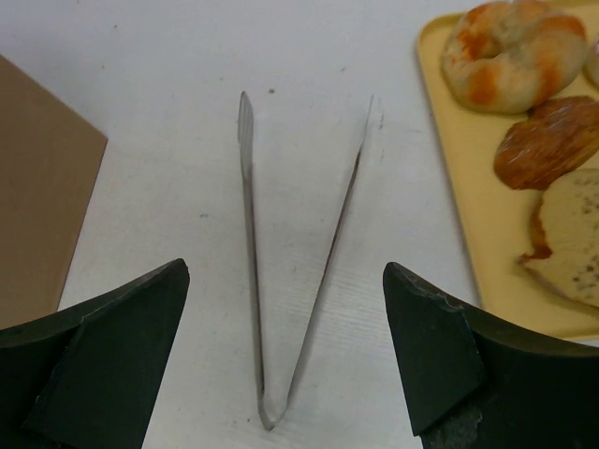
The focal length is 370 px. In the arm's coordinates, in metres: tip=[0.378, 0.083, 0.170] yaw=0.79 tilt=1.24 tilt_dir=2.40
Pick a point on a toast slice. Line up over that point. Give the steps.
Toast slice: at (564, 222)
Spot straight below the gripper: (313, 316)
Error right in the image ≈ 0.189 m
Error up in the image ≈ 0.062 m
Image right, in the arm's axes = (cos(yaw), sin(yaw)) = (cos(0.79), sin(0.79)) = (0.704, 0.710)
Image up, in the arm's axes = (-sin(yaw), cos(yaw)) = (-0.710, 0.704)
Move = error right × image right + error up × image up = 0.189 × (0.704, 0.710) + 0.062 × (-0.710, 0.704) = (0.089, 0.178) m
Target = tip + move = (0.378, 0.083) + (0.089, 0.178) = (0.467, 0.261) m
Length of the move = √(0.089² + 0.178²) = 0.199 m
Lined up before moving (within 0.02 m)? 0.199 ≥ 0.02, so no
